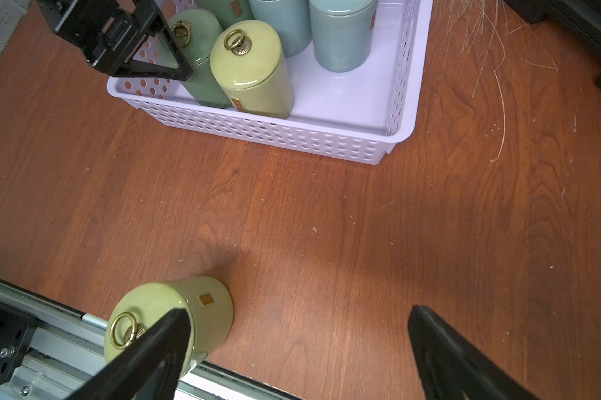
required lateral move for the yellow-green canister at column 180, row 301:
left
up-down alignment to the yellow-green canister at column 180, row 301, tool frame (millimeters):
down by 74
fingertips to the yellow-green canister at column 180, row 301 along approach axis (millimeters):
69
